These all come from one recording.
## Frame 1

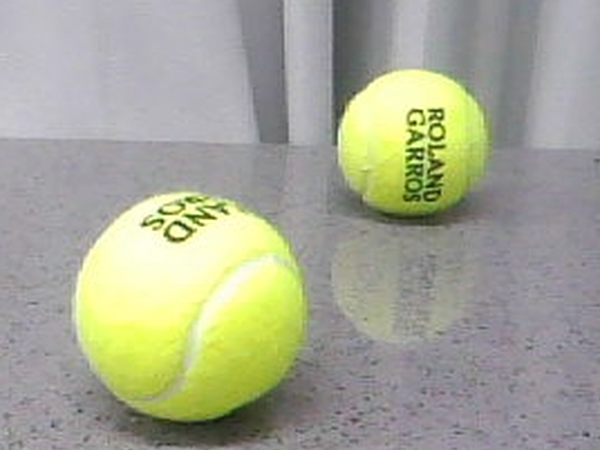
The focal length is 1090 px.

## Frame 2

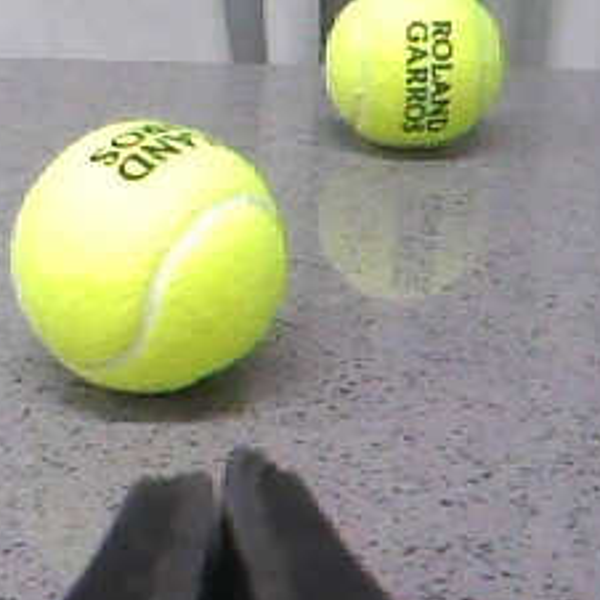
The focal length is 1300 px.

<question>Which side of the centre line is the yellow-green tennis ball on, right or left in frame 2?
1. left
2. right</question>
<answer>1</answer>
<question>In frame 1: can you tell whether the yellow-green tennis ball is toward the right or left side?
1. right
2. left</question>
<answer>2</answer>
